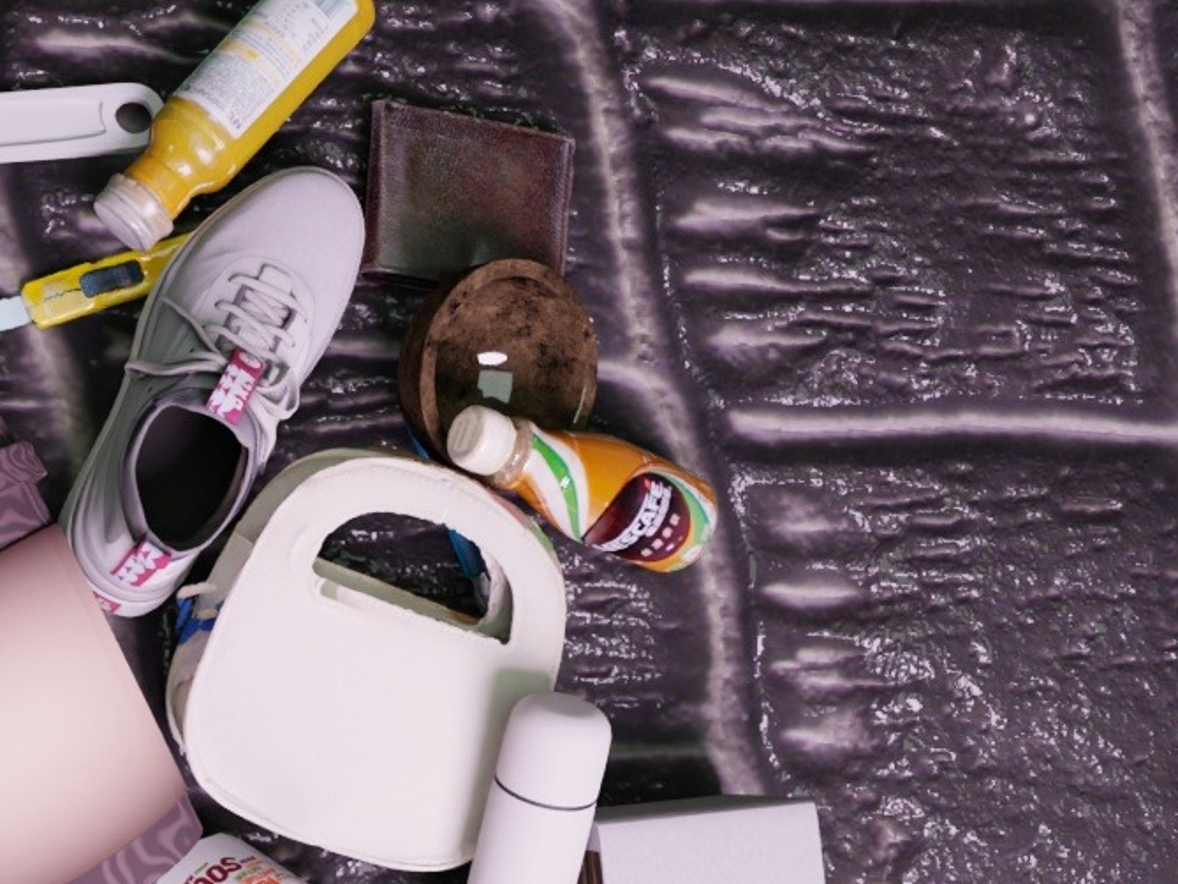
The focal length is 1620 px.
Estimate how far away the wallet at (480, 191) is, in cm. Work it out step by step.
Edge pixels: (367, 190), (571, 190)
True size ≈ 11.4 cm
Apparent size = 571 − 367 = 204 px
Distance from the camera = focal length × true size ÷ apparent size = 1620 × 11.4 ÷ 204 = 90.5 cm
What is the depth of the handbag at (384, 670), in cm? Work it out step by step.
Edge pixels: (366, 451), (366, 864)
True size ≈ 21.3 cm
Apparent size = 864 − 451 = 413 px
Distance from the camera = focal length × true size ÷ apparent size = 1620 × 21.3 ÷ 413 = 83.5 cm
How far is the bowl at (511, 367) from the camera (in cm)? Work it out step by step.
Edge pixels: (447, 284), (447, 460)
True size ≈ 9.5 cm
Apparent size = 460 − 284 = 176 px
Distance from the camera = focal length × true size ÷ apparent size = 1620 × 9.5 ÷ 176 = 87.4 cm
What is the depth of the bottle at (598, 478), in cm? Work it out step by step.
Edge pixels: (452, 422), (711, 539)
True size ≈ 15.1 cm
Apparent size = √((711 − 452)² + (539 − 422)²) = 284 px
Distance from the camera = focal length × true size ÷ apparent size = 1620 × 15.1 ÷ 284 = 86.1 cm
